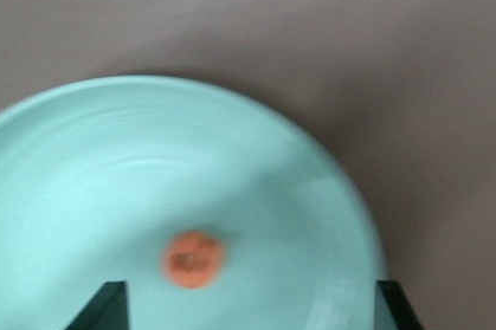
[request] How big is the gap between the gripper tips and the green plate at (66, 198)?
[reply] Around 0.097 m to the green plate at (66, 198).
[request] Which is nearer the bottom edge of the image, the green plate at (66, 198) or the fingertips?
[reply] The fingertips are closer to the bottom edge than the green plate at (66, 198).
